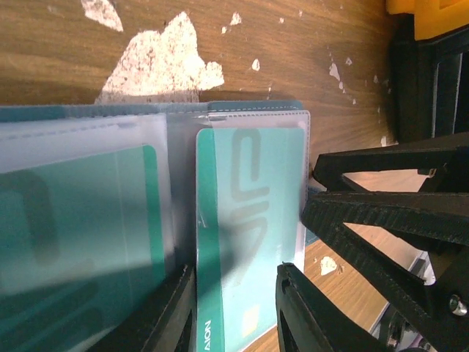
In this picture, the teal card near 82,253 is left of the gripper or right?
left
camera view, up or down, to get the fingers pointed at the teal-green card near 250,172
up
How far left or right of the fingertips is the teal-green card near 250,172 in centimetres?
right: 0.5
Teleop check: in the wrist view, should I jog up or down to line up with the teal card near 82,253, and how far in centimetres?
up: 2.9
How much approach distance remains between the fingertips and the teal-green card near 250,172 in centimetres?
1.9
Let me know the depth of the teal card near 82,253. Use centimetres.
6.4
